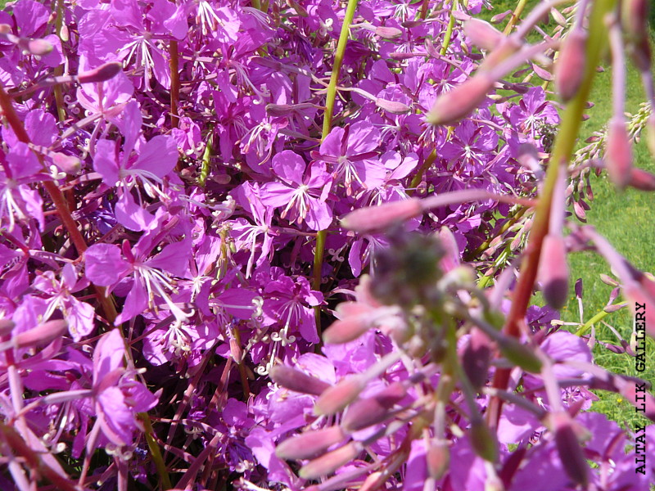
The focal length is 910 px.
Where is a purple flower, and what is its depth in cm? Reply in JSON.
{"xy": [299, 191], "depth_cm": 25.7}
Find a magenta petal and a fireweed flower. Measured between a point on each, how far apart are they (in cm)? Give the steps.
Magenta petal: at (105, 264), depth ~ 21.1 cm
Fireweed flower: at (141, 272), depth ~ 22.3 cm
Gap across the image ~ 0.6 cm
Depth gap = 22.3 - 21.1 = 1.2 cm
Distance = sqrt(gap across the image**2 + depth gap**2) = sqrt(0.6**2 + 1.2**2) = 1.3 cm
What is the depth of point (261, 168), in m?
0.27
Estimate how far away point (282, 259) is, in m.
0.29
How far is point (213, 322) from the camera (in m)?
0.25
